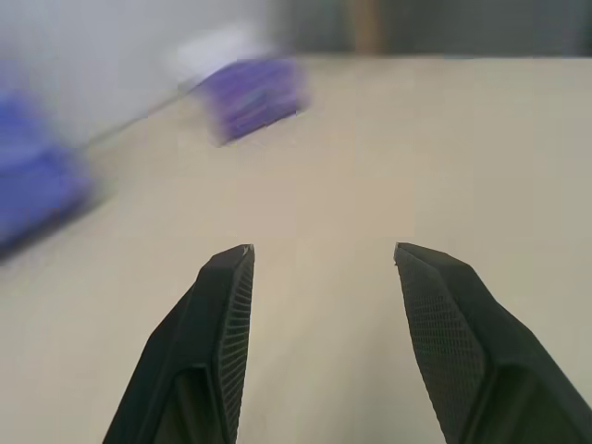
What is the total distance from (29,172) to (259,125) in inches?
9.14

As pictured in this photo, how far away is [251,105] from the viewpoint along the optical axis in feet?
1.373

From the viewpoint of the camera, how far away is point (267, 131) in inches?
16.38

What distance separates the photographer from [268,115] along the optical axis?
0.430m

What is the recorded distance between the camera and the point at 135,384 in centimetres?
6.0

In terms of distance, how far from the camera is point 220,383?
0.203ft

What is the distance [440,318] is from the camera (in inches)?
2.87

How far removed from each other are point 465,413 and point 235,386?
43 millimetres

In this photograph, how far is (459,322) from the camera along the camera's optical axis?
0.065 m

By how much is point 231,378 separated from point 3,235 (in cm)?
34.0

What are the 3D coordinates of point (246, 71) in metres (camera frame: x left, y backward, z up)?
(0.057, -0.414, 0.173)

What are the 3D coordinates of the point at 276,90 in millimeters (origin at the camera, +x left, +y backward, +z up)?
(24, -428, 157)

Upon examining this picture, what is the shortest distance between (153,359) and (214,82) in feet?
1.289

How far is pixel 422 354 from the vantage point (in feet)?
0.273

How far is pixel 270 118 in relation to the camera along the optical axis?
0.433 metres

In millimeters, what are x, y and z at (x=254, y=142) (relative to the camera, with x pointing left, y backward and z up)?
(46, -400, 88)
